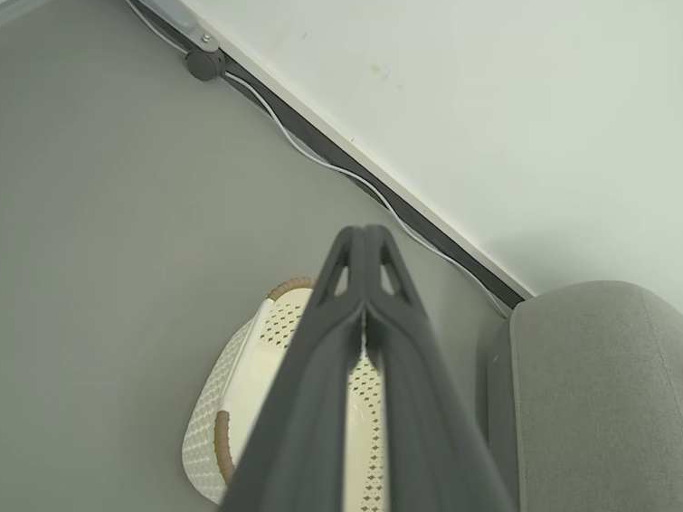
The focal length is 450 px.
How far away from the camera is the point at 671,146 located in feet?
1.933

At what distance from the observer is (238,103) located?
657 mm

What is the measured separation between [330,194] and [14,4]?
45.8 centimetres

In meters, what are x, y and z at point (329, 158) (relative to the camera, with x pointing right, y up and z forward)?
(-0.020, 0.162, 0.730)

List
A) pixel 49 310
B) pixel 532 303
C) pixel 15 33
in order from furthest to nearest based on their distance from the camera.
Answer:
pixel 532 303
pixel 15 33
pixel 49 310

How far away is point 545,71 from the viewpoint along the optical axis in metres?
0.554

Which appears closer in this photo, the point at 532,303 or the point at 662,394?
the point at 662,394

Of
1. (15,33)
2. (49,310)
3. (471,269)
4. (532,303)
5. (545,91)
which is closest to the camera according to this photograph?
(49,310)

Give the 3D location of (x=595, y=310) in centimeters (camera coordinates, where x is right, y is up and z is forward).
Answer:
(35.0, -7.6, 61.2)

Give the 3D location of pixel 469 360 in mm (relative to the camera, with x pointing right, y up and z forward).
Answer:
(217, -176, 765)

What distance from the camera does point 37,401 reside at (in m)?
0.383

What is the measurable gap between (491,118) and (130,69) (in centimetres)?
49.9

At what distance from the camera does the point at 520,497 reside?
0.556m

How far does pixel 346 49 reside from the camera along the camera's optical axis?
23.34 inches

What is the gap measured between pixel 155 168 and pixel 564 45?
1.728ft

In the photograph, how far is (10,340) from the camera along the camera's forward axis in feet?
1.262

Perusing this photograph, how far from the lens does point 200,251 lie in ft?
1.736

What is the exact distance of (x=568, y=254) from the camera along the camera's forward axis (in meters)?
0.793

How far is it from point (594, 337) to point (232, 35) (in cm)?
64.9

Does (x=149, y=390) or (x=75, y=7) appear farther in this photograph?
(x=75, y=7)

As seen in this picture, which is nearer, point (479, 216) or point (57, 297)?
point (57, 297)

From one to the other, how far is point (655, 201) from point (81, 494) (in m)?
0.806

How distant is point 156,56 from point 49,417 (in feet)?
1.521
